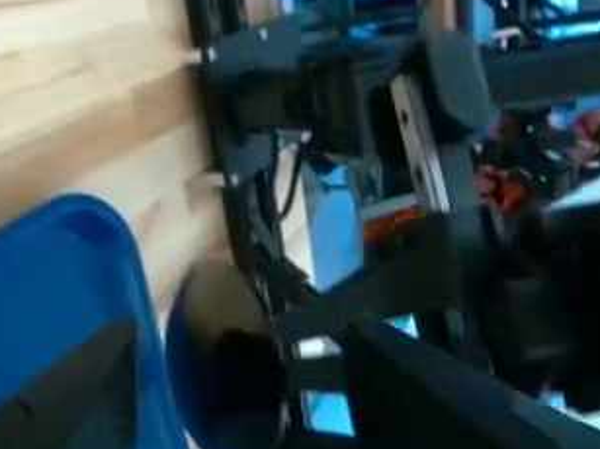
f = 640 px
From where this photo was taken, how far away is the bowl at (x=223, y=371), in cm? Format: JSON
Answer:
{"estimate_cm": 19.2}
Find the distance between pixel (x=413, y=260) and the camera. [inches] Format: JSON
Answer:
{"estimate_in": 7.8}
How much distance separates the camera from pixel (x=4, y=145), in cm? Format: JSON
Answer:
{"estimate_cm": 33.6}
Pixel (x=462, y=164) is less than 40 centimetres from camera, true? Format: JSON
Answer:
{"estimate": true}
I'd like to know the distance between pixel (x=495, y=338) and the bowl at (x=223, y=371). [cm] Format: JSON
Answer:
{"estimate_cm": 8.1}
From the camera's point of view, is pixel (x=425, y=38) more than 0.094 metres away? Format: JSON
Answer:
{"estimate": true}
